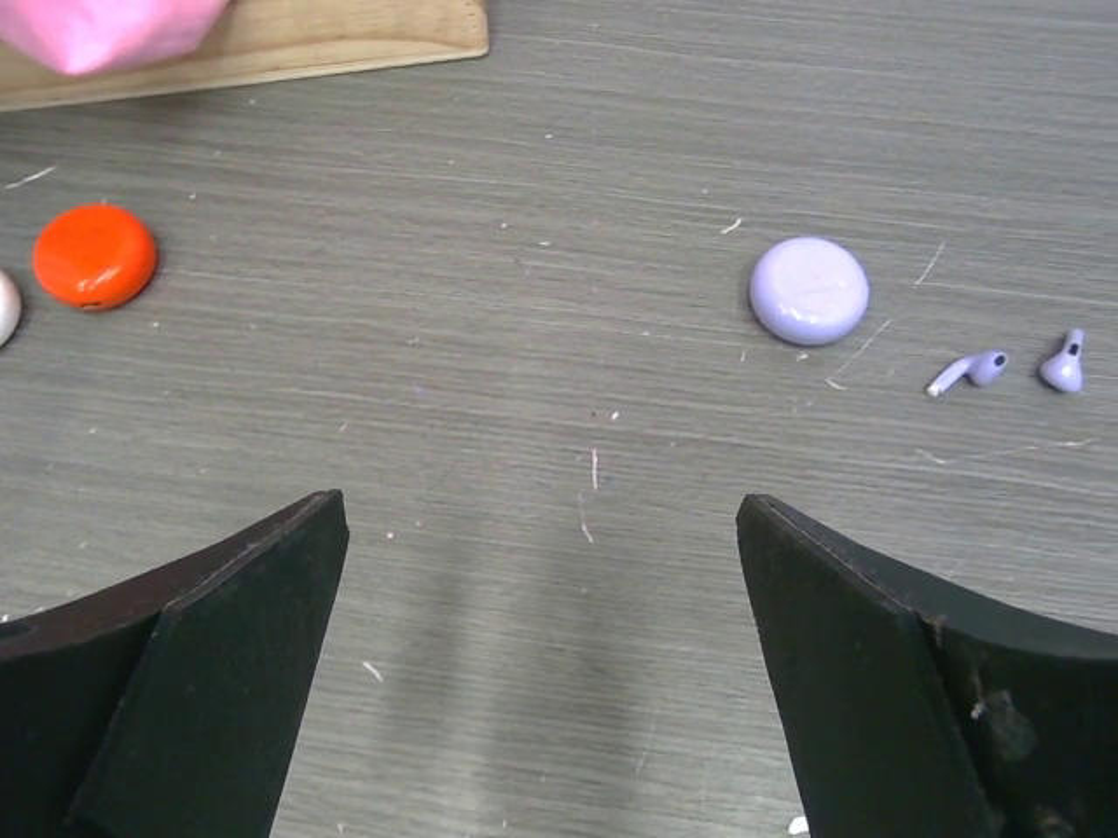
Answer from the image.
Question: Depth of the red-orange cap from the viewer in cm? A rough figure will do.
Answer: 29 cm

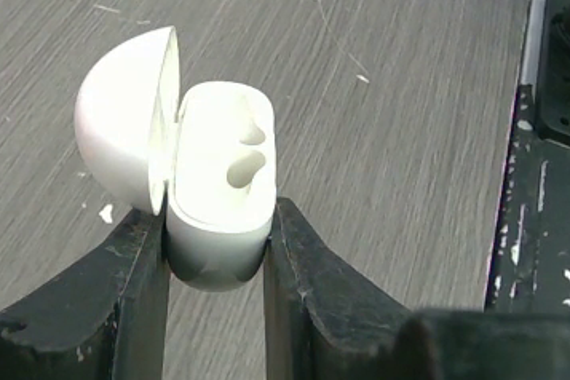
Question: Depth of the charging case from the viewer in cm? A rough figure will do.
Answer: 12 cm

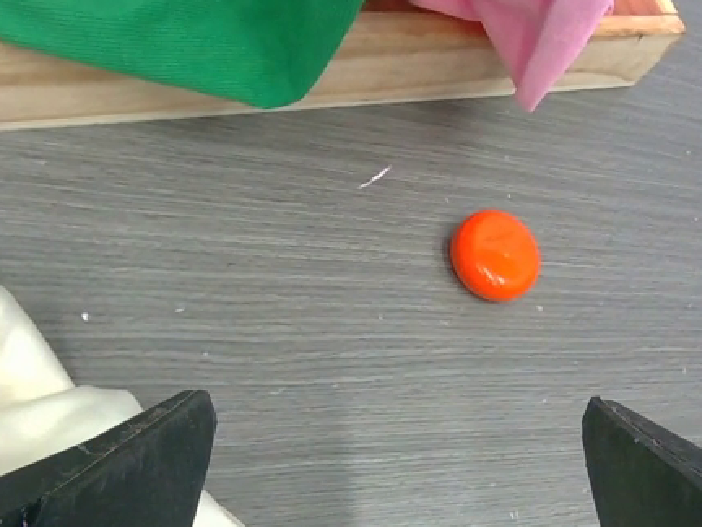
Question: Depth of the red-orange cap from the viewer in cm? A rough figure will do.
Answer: 32 cm

